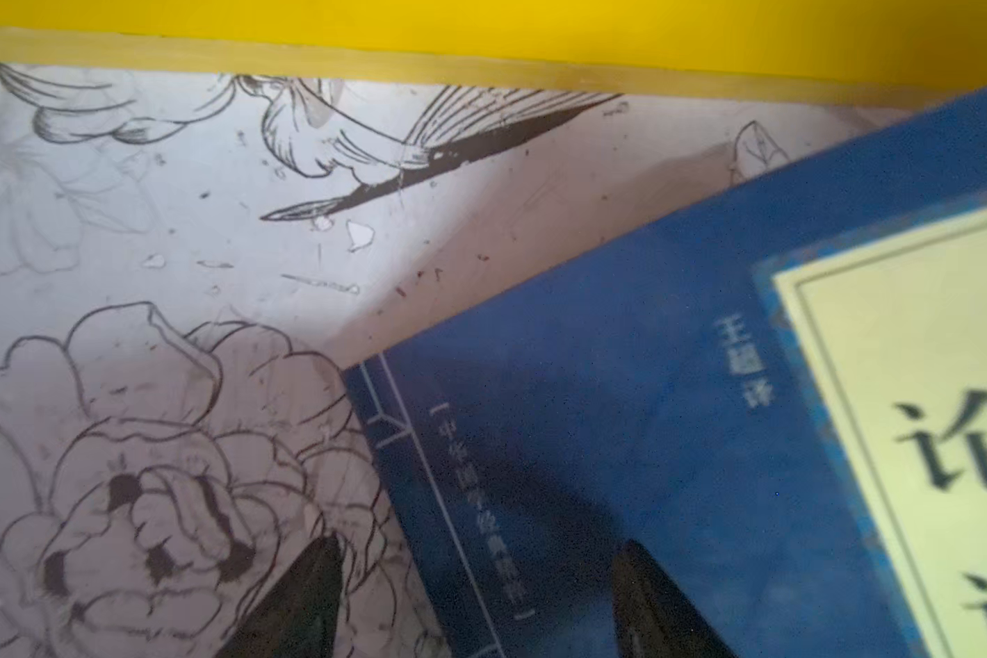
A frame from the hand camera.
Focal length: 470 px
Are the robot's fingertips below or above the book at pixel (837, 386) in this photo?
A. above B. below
B
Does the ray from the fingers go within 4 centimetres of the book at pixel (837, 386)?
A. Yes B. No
B
